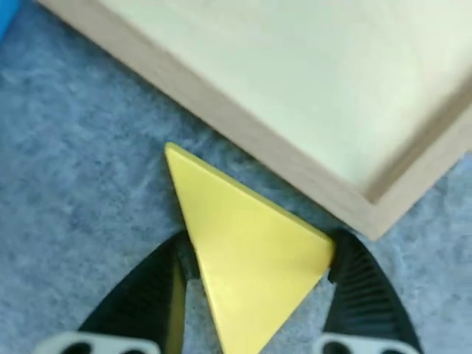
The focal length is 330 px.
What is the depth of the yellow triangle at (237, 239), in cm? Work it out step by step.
Actual span ≈ 3.6 cm
Opposite edges: (196, 252), (303, 221)
Span in pixels = √((303 − 196)² + (252 − 221)²) = 111 px
Distance = focal length × actual span ÷ span in pixels = 330 × 3.6 ÷ 111 = 10.7 cm
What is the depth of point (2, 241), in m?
0.116
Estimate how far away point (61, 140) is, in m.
0.104
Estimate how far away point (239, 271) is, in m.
0.111
